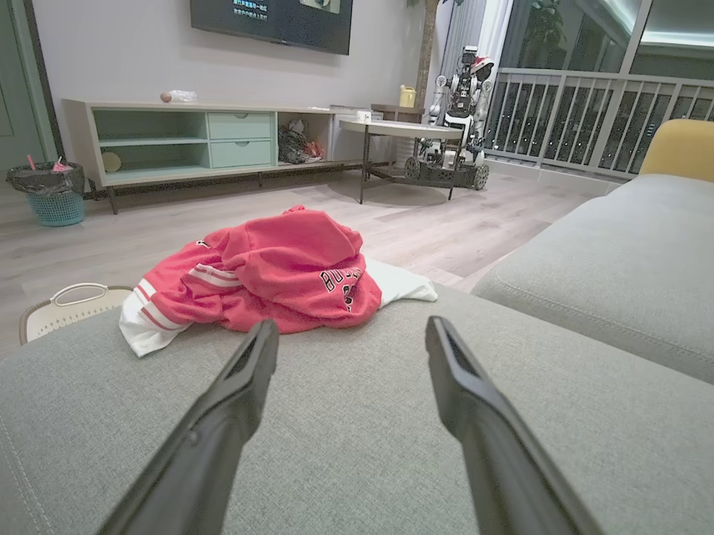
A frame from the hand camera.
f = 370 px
When the point at x=39, y=101 and the garment at x=270, y=282 are compared by camera distance, the farther is the point at x=39, y=101.
The camera is separated from the lined bin at x=52, y=195 by 1.52 m.
The segment joining the lined bin at x=52, y=195 and the point at x=314, y=93 has a length of 1.92 m.
Measured from the camera, the low TV stand at x=197, y=140 is 2.05 m away.
A straight line from the low TV stand at x=197, y=140 to the point at x=284, y=62 would be 0.95 m long.
